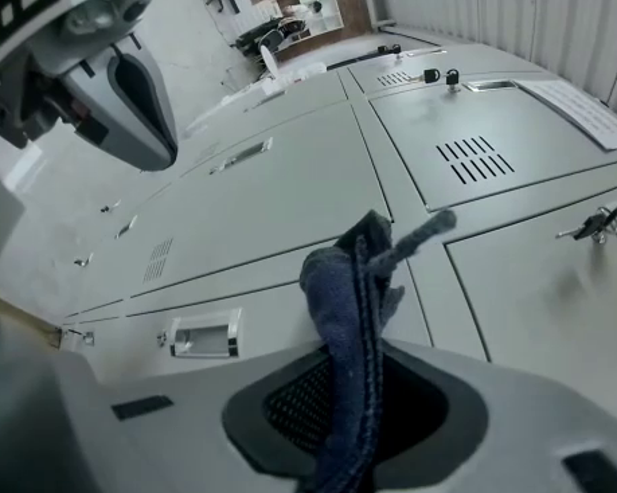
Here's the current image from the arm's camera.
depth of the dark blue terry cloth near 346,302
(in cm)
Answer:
9.1 cm
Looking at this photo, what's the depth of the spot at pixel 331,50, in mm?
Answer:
2859 mm
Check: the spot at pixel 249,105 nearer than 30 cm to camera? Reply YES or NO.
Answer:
NO
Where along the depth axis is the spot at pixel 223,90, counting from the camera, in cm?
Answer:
223.5 cm
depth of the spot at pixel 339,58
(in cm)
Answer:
270.8 cm
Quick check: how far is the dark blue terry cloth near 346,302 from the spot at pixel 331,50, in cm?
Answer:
460.8 cm
